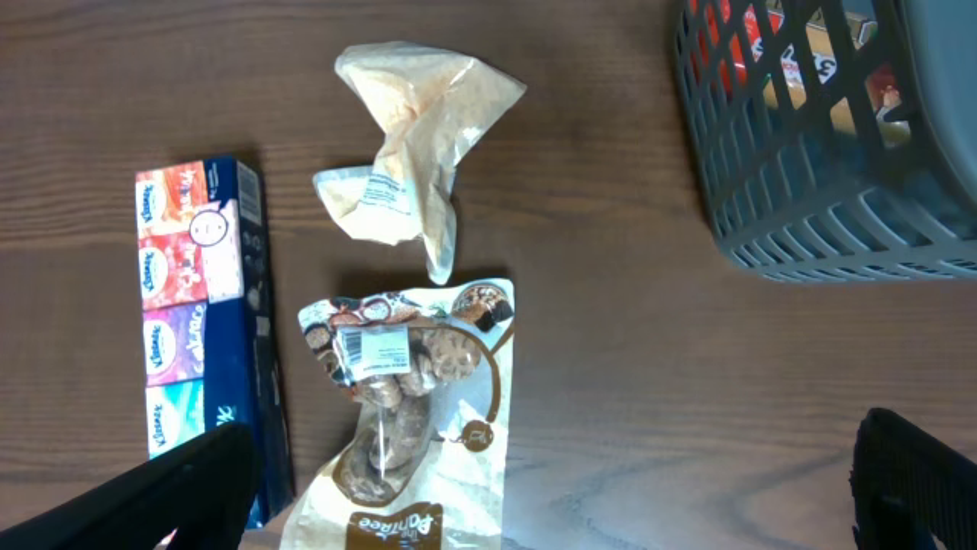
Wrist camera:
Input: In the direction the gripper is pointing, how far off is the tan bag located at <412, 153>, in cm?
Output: About 28.7 cm.
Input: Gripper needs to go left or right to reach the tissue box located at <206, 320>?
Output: Left.
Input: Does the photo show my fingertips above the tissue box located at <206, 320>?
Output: No.
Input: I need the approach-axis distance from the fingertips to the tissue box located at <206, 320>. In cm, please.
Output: About 22.3 cm.
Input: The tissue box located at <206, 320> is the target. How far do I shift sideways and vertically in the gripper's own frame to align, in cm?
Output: Left: 19.8 cm; down: 10.7 cm.
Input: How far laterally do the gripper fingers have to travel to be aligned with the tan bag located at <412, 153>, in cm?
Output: Left: 5.6 cm.
